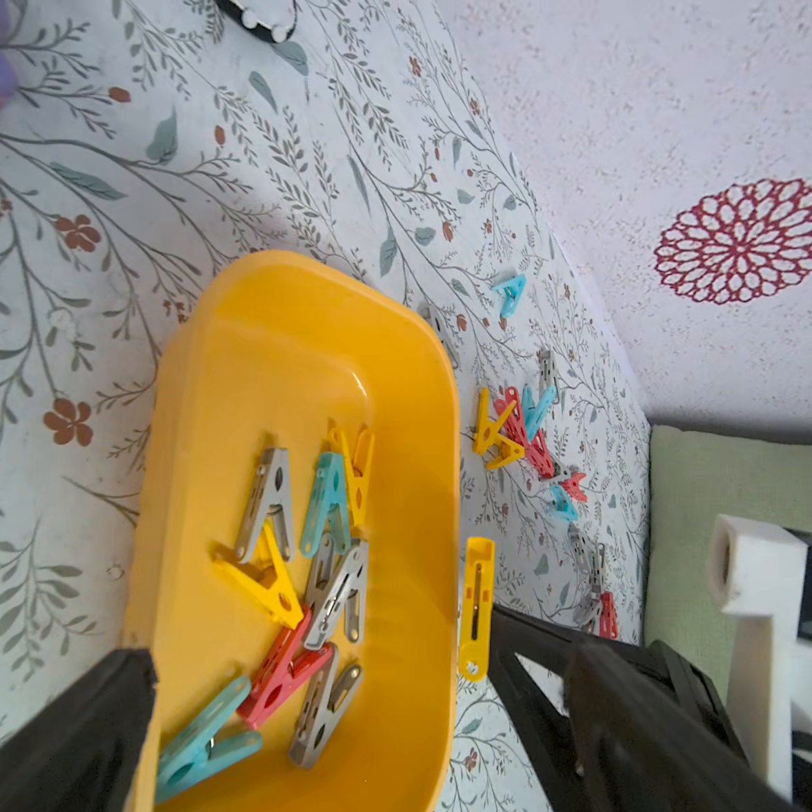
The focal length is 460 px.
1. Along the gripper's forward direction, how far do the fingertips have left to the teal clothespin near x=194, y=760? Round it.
5 cm
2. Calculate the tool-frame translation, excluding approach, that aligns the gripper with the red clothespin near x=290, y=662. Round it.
Left: 4 cm, down: 13 cm
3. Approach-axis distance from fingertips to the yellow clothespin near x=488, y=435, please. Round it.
29 cm
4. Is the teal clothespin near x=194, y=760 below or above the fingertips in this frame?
Below
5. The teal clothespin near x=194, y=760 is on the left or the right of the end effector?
Left
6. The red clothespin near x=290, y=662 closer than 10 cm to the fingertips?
No
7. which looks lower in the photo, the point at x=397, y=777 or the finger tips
The point at x=397, y=777
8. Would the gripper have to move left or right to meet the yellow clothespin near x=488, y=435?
Right
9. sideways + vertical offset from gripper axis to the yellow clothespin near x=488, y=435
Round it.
Right: 10 cm, down: 11 cm
